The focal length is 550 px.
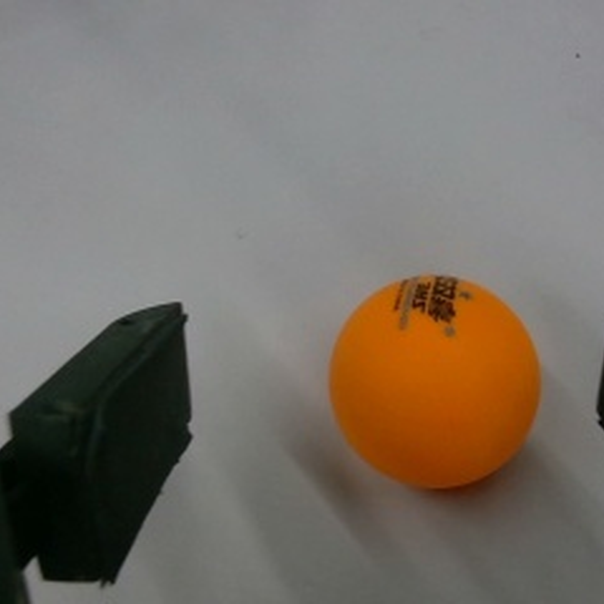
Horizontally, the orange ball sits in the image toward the right.
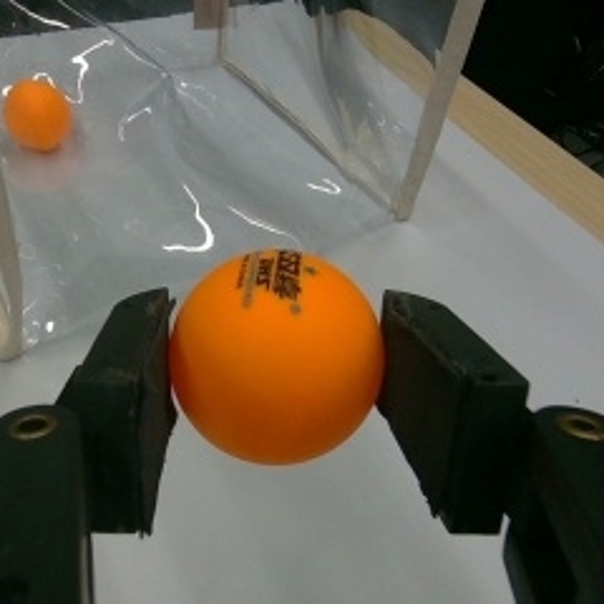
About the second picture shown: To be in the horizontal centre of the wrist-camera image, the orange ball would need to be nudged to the right.
